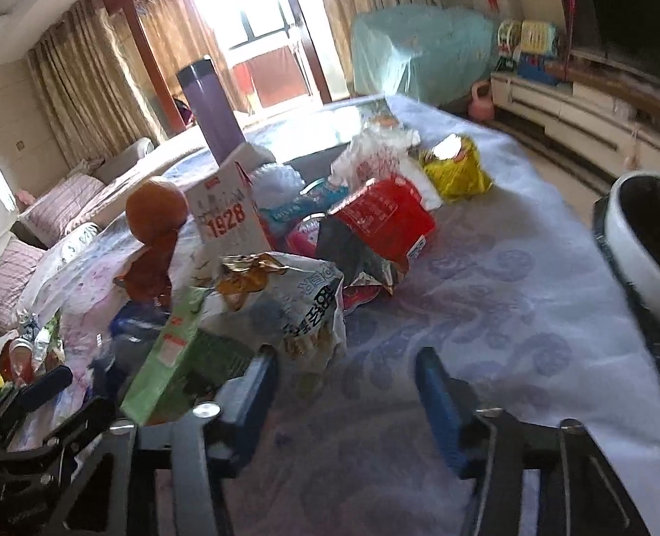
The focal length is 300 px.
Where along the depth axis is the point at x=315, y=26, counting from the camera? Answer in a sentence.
From the look of it, the point at x=315, y=26 is 187.6 centimetres from the camera.
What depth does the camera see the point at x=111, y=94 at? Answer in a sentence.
The image puts the point at x=111, y=94 at a depth of 173.1 centimetres.
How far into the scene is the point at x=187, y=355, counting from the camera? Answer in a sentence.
The camera sees the point at x=187, y=355 at a depth of 13.8 centimetres.
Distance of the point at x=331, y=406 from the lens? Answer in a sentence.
Seen from the camera, the point at x=331, y=406 lies at a depth of 13.4 centimetres.
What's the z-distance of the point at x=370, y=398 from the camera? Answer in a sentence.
The point at x=370, y=398 appears at a camera distance of 13.0 centimetres.
